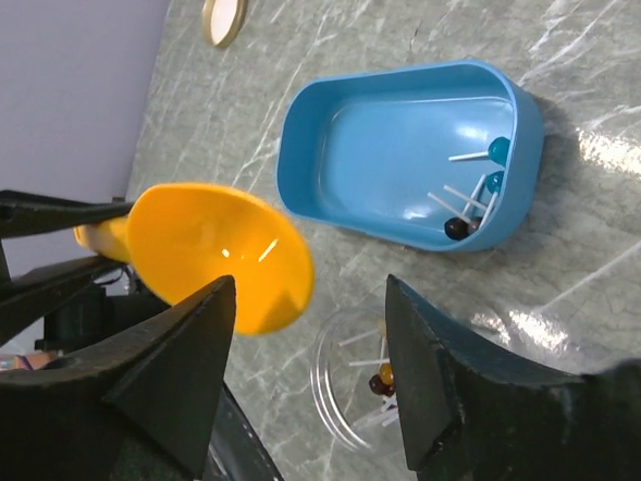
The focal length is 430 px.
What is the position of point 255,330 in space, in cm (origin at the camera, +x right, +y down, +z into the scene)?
(-2.7, 3.7, 17.7)

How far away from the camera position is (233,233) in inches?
7.67

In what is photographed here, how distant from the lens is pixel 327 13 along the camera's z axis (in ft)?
1.21

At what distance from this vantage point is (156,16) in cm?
68.7

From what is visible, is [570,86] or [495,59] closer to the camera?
[570,86]

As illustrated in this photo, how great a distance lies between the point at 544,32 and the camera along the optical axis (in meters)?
0.23

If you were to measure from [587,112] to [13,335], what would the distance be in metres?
0.30

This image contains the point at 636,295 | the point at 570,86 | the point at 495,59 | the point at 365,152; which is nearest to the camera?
the point at 636,295

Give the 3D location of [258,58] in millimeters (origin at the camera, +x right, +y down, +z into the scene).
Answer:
(-65, -192, 446)

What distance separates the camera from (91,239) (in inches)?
9.98

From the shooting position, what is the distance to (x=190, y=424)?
0.10 meters

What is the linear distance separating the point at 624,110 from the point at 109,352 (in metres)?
0.24

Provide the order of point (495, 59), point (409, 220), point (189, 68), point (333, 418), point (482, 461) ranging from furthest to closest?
point (189, 68) > point (333, 418) > point (409, 220) > point (495, 59) > point (482, 461)

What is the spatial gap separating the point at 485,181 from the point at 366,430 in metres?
0.20

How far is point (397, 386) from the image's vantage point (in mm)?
122

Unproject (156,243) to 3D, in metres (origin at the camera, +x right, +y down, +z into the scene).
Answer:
(-0.081, 0.001, 0.211)

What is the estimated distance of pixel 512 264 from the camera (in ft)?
0.79

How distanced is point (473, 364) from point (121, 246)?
0.21 metres

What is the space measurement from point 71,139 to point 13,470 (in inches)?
30.63

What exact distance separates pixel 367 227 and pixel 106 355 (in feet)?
0.77

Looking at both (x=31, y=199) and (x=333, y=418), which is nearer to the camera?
(x=31, y=199)

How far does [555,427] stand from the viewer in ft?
0.15

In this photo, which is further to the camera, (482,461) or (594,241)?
(594,241)
